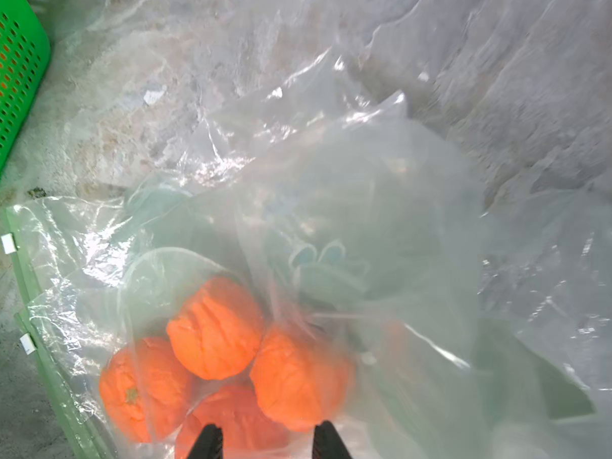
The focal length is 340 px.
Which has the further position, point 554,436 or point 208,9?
point 208,9

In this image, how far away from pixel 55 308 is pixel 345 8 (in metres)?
0.360

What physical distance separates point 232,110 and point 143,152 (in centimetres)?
8.8

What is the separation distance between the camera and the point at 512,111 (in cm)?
31.8

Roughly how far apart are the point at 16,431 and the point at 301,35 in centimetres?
40.2

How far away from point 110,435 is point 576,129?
0.443 meters

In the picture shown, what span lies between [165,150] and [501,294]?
0.296 m

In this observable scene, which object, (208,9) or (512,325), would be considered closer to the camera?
(512,325)

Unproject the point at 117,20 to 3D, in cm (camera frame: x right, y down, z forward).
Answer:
(-18.7, -19.2, 32.2)

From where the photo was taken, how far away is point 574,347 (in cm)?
27.8

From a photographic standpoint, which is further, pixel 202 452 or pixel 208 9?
pixel 208 9

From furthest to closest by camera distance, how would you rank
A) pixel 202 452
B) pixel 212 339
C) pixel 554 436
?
pixel 554 436 > pixel 212 339 > pixel 202 452

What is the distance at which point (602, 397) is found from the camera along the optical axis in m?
0.272

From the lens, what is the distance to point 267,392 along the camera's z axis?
209mm

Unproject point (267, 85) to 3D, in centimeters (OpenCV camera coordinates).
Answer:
(-3.7, -12.1, 31.1)

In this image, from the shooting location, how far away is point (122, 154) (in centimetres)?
29.3

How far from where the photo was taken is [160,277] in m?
0.269

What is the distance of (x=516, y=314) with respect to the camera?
0.280 m

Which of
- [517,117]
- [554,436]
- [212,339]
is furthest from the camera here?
[517,117]

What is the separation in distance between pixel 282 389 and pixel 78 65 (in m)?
0.335

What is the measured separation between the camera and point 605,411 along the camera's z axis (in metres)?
0.270

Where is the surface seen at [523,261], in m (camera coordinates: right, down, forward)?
(0.165, 0.024, 0.289)

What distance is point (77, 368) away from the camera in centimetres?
25.2
